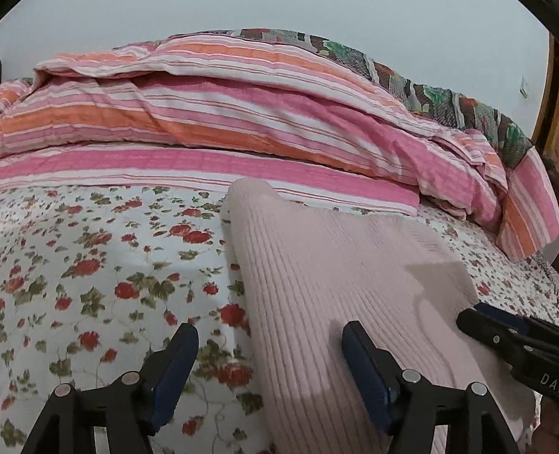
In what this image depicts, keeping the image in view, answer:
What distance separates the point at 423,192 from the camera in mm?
460

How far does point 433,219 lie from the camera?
44.5cm

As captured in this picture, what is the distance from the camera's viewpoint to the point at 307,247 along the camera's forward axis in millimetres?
184

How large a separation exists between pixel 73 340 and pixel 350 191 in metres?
0.390

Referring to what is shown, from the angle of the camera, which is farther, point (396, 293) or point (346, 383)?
point (396, 293)

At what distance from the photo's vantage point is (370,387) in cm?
7.4

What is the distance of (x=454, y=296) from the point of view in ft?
0.563

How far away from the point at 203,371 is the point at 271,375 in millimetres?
41

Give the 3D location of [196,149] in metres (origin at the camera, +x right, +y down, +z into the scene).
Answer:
(-0.130, -0.127, 0.377)

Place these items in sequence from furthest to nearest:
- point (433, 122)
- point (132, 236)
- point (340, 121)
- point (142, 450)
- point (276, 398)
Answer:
point (433, 122) → point (340, 121) → point (132, 236) → point (276, 398) → point (142, 450)

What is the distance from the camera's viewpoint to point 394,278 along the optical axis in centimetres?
17.5

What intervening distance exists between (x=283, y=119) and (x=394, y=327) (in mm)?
325

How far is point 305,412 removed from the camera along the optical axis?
85mm

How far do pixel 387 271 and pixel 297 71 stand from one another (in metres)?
0.329

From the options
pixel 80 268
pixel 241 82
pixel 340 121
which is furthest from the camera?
pixel 340 121

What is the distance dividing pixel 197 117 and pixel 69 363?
340 millimetres

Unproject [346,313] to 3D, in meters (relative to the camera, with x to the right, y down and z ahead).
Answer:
(0.038, 0.048, 0.133)

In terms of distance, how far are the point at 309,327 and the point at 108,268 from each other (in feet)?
0.512

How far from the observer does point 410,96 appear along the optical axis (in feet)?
1.681

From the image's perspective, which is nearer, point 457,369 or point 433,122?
point 457,369

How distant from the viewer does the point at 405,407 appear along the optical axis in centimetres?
5.8

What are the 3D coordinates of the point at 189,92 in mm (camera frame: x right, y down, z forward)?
(-128, -203, 321)

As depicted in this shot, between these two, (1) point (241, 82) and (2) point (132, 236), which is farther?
(1) point (241, 82)
